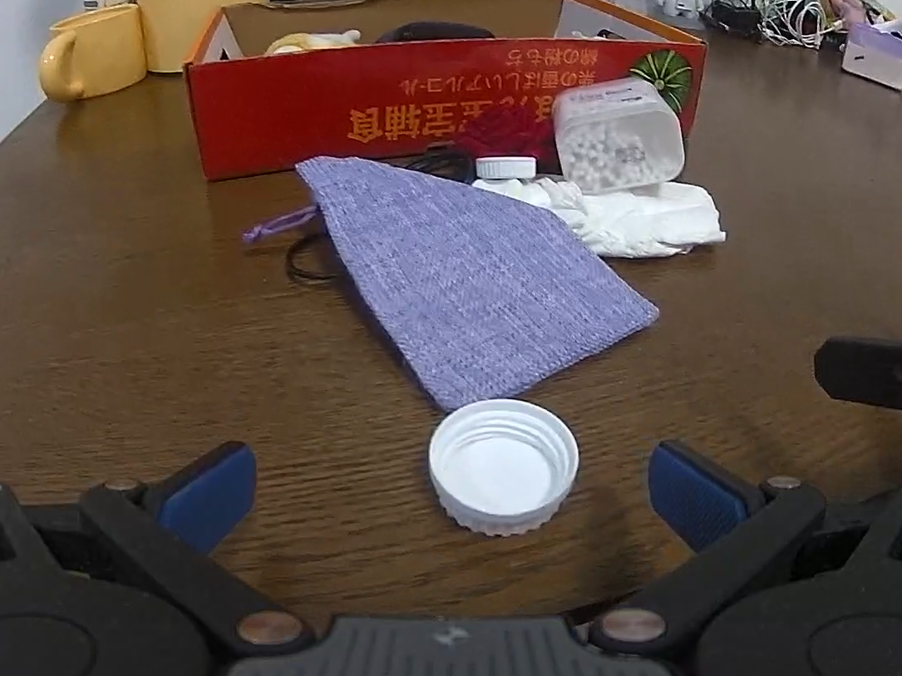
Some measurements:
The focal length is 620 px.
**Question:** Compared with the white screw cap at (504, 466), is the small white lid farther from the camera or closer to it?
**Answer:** Farther

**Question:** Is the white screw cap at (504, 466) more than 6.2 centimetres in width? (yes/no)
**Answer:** No

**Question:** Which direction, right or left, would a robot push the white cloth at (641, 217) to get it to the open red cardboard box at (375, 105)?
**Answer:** Left

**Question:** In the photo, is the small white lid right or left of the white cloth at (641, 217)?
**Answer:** Left

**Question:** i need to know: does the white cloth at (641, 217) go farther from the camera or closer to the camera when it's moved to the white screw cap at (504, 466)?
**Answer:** Closer

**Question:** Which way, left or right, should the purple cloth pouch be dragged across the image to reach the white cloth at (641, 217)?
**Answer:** Right

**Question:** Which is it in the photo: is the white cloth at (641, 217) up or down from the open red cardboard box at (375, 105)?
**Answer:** Down

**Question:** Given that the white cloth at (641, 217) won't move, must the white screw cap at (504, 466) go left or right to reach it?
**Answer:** Right

